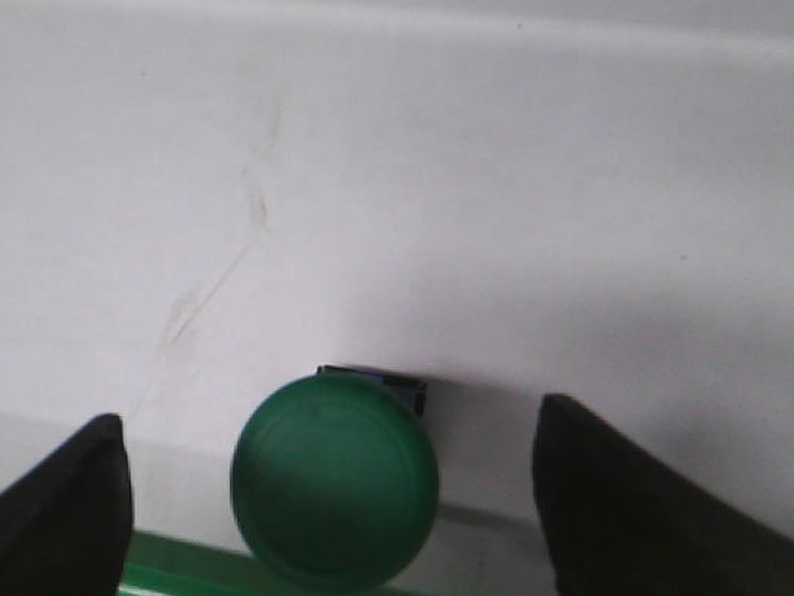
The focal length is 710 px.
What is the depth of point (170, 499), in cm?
20.9
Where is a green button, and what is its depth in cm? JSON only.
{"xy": [333, 465], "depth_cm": 13.1}
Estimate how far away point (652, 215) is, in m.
0.204
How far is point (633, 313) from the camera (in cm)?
20.1
